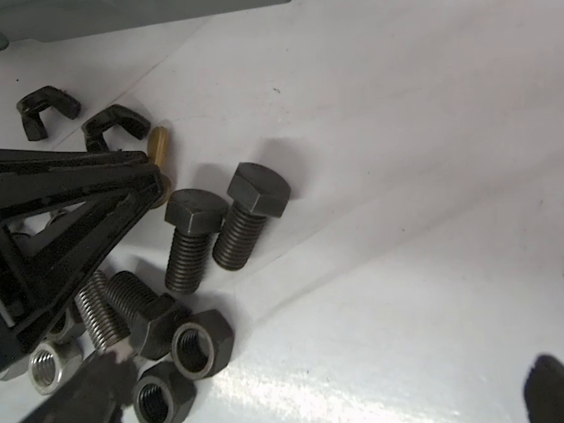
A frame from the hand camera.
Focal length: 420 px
<question>Find the difference in distance from the camera, the point at x=217, y=81 versus the point at x=455, y=18. (Unit: millimetres) Roughly is fine.</question>
<answer>The point at x=217, y=81 sits deeper in the scene than the point at x=455, y=18, by 50 millimetres.</answer>
<question>Can you tell how far the point at x=446, y=17 is from the camera (millimetres)? Roughly is fine.</question>
<answer>From the viewpoint of this photo, the point at x=446, y=17 is 146 millimetres away.</answer>
<question>What is the direct line distance between the point at x=455, y=18 and the point at x=523, y=287 (millimetres)? Roughly is fine.</question>
<answer>The 3D distance between the point at x=455, y=18 and the point at x=523, y=287 comes to 94 millimetres.</answer>
<question>How far apart are the point at x=218, y=191 and the point at x=446, y=17 in real space, point to point (millimetres)? Roughly is fine.</question>
<answer>Going straight from the point at x=218, y=191 to the point at x=446, y=17 covers 121 millimetres.</answer>
<question>From this vantage point, how far off is the point at x=523, y=287 (millimetres)? Roughly is fine.</question>
<answer>Looking through the camera, the point at x=523, y=287 is about 143 millimetres away.</answer>
<question>Checking: how far is the point at x=228, y=231 from my camera right now (millimetres)? Roughly is fine.</question>
<answer>The distance from the camera to the point at x=228, y=231 comes out to 176 millimetres.</answer>
<question>Where along the depth axis is the point at x=218, y=191, counting from the camera (millimetres)? Roughly is fine.</question>
<answer>The point at x=218, y=191 appears at a camera distance of 197 millimetres.</answer>
